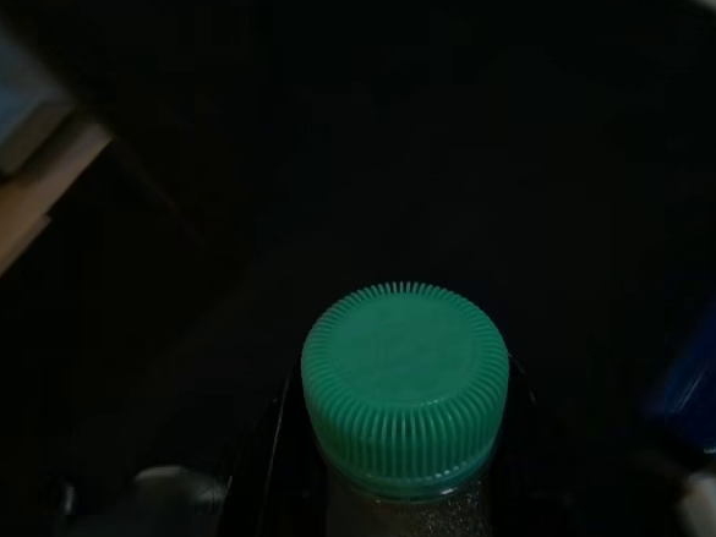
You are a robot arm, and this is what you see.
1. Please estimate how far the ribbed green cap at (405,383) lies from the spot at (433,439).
0.008 m.
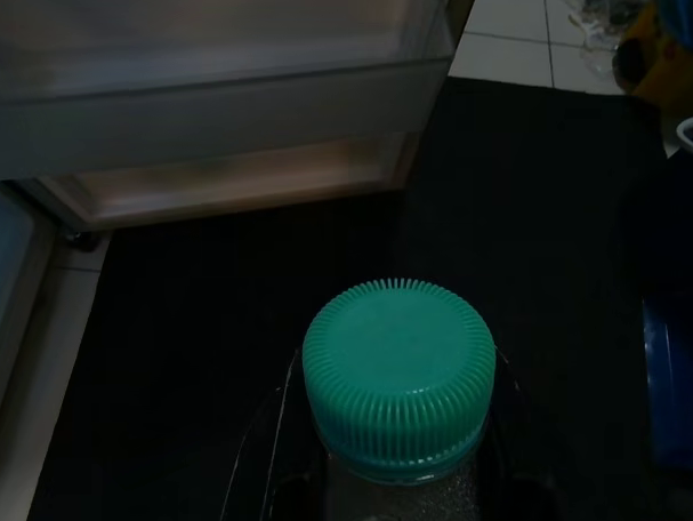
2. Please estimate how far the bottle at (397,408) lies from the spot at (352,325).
0.016 m.
